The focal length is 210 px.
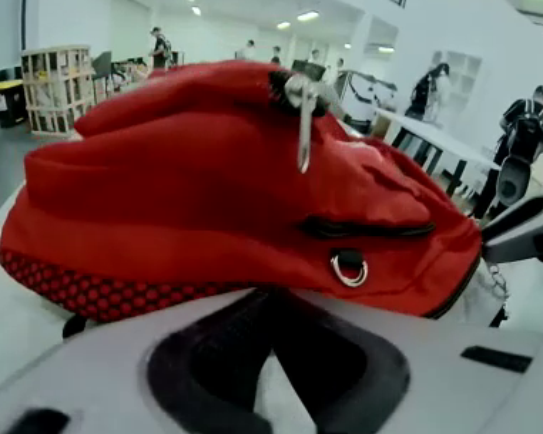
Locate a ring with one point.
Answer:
[348, 268]

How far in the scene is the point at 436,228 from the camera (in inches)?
8.63

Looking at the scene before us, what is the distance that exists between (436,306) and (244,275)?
0.155m

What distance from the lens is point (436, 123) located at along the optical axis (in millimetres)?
2671

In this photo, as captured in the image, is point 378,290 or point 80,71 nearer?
point 378,290

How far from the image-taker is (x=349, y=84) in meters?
3.130

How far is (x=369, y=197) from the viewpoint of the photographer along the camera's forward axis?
147 millimetres

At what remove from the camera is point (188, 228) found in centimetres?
10.2

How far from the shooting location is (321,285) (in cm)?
13.5

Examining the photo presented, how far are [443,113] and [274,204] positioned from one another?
12.906 ft

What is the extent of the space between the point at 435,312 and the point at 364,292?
0.066 m

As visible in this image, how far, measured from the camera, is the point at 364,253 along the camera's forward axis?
0.546 ft

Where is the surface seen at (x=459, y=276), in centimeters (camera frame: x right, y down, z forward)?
(17.7, 6.2, 16.7)

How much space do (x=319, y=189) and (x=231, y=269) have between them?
0.063 metres

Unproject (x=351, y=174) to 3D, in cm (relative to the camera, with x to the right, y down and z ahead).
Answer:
(5.1, -2.7, 13.2)

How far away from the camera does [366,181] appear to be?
0.476ft

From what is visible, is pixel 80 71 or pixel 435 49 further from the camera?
pixel 435 49

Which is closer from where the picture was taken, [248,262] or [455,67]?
[248,262]
